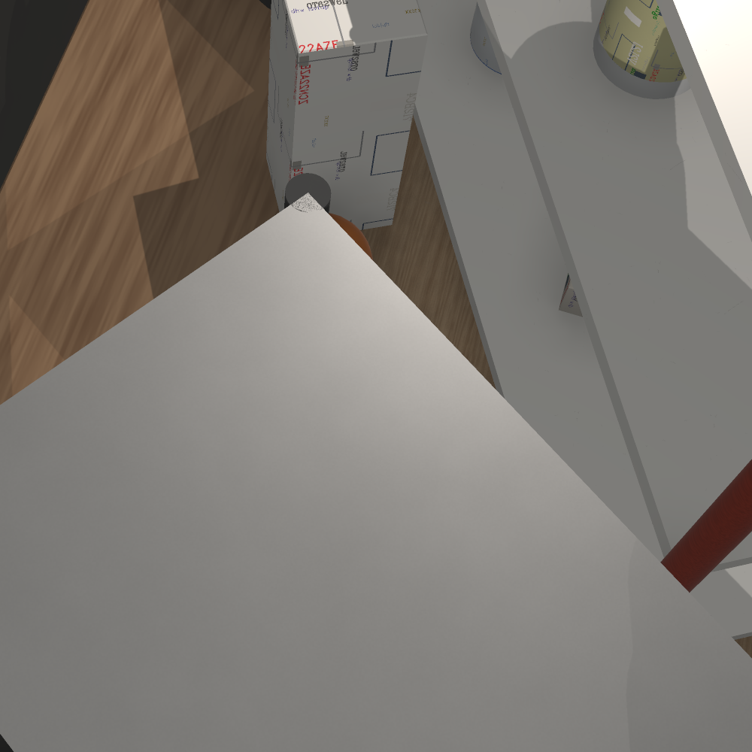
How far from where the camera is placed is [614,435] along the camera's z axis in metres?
0.90

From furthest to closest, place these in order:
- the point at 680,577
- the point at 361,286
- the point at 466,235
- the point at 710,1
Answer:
the point at 466,235 > the point at 680,577 > the point at 710,1 > the point at 361,286

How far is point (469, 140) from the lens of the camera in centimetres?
98.0

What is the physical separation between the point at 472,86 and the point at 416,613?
606 mm

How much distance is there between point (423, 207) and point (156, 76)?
0.680 feet

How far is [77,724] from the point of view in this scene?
0.44 m

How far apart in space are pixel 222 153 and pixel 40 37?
390 millimetres

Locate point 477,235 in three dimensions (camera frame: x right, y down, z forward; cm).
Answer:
(6.7, -9.3, 94.9)

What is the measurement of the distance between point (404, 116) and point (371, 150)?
0.04 m

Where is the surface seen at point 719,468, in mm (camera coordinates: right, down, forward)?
(162, 44, 684)

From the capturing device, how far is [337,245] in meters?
0.52

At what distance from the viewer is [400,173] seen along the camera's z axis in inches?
35.56

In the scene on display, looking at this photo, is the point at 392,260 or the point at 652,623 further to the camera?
the point at 392,260

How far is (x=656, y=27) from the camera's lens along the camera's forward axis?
721 mm

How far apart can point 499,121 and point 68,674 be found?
0.63 m

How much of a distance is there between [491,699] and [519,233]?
0.54 m

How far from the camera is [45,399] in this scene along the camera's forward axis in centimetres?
48.1

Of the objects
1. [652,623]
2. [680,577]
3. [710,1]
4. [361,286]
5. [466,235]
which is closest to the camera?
[652,623]

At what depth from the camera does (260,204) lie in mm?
961

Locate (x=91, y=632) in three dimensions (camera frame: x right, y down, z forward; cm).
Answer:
(-8.9, 8.0, 45.0)

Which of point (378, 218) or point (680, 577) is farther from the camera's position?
point (378, 218)

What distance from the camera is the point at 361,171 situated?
2.919 feet
